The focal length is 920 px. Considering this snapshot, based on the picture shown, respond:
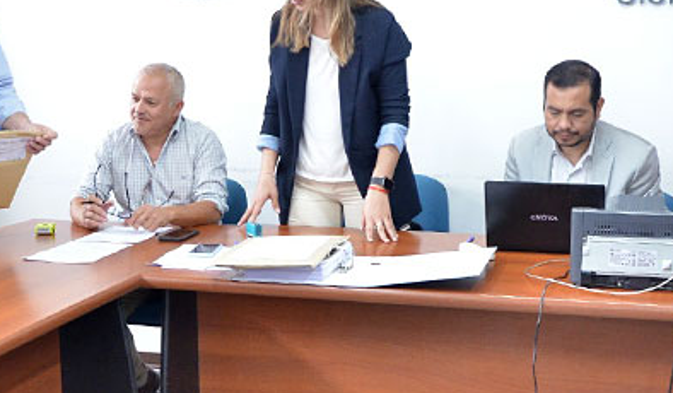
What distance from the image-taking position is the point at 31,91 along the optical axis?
15.3 ft

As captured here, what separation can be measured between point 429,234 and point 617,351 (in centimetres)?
75

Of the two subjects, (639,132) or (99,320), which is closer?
(99,320)

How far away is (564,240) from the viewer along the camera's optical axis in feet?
8.19

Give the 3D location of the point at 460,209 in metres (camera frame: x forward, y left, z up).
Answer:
(4.13, -0.56, -0.06)

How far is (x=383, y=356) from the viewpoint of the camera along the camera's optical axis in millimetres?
2472

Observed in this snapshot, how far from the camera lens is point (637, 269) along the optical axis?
7.11 feet

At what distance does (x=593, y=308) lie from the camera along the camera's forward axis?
81.8 inches

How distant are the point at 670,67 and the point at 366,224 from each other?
1.79 meters

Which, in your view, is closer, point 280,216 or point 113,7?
point 280,216

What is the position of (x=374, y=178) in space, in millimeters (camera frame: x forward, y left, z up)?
(2803, -117, 55)

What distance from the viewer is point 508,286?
2.24 meters

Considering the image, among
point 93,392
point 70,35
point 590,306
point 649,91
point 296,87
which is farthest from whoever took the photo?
point 70,35

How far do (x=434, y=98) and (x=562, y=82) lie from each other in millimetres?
1245

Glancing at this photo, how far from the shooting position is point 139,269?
8.07 feet

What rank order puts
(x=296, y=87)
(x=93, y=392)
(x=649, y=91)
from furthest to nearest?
(x=649, y=91), (x=296, y=87), (x=93, y=392)

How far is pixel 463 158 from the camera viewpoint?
411 cm

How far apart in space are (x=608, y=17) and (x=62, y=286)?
259 cm

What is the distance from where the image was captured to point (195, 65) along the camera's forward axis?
439 cm

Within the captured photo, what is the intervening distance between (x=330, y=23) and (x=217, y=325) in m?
1.00

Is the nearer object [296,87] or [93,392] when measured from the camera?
[93,392]

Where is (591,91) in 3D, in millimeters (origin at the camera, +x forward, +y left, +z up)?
(2916, -817, 336)

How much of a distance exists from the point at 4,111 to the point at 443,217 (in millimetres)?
1642
